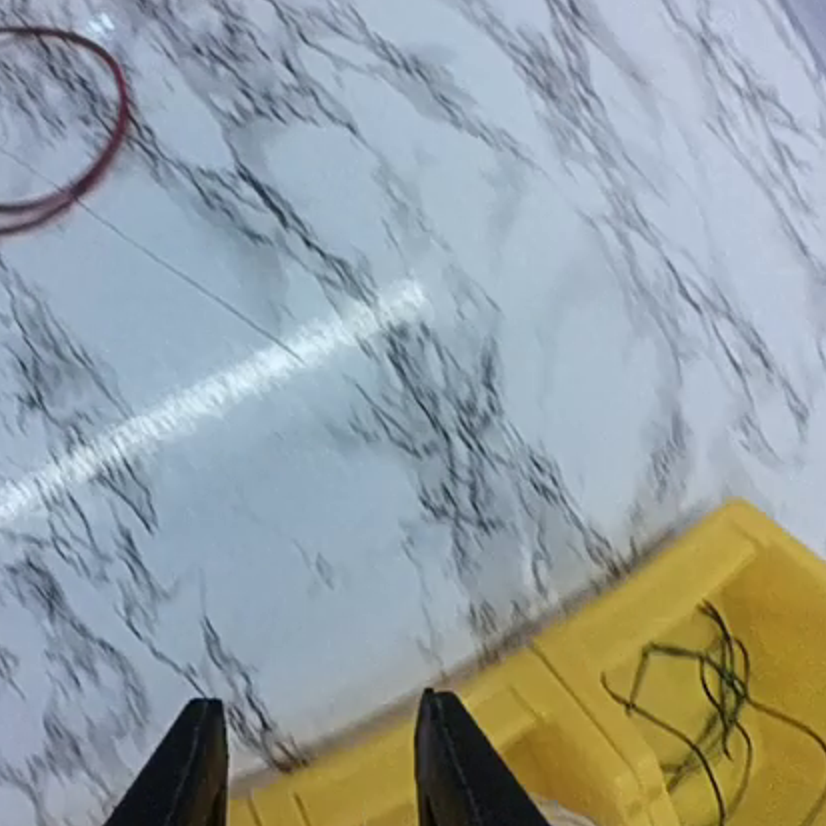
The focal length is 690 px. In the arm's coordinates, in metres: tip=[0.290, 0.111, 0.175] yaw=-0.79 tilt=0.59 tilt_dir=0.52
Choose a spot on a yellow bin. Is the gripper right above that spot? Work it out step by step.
Yellow bin: pixel (781, 599)
Spot straight below the gripper: (243, 566)
Offset right in the image ≈ 0.225 m
Offset up in the image ≈ -0.027 m
Image right, in the arm's axes = (cos(yaw), sin(yaw)) = (cos(-0.79), sin(-0.79)) = (0.704, -0.710)
Image up, in the arm's axes = (-sin(yaw), cos(yaw)) = (0.710, 0.704)
Move = offset right * image right + offset up * image up = 0.225 * (0.704, -0.710) + (-0.027) * (0.710, 0.704) = (0.139, -0.179) m
Goal = tip + move = (0.290, 0.111) + (0.139, -0.179) = (0.429, -0.068) m
Length of the move = sqrt(0.139^2 + (-0.179)^2) = 0.227 m
Lined up (within 0.02 m)? 0.227 >= 0.02, so no
